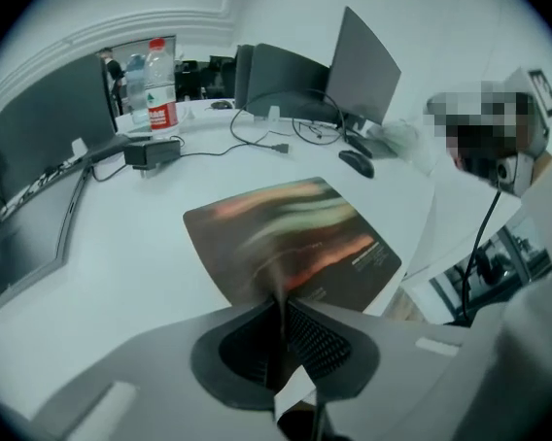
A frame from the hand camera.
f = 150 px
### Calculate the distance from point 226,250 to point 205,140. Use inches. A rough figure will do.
11 inches

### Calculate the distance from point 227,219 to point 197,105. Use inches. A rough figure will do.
31 inches

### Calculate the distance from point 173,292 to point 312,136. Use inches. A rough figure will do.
21 inches

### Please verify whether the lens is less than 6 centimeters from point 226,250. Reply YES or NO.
NO

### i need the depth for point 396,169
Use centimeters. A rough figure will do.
47 centimeters

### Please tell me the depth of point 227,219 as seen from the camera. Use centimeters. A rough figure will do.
16 centimeters

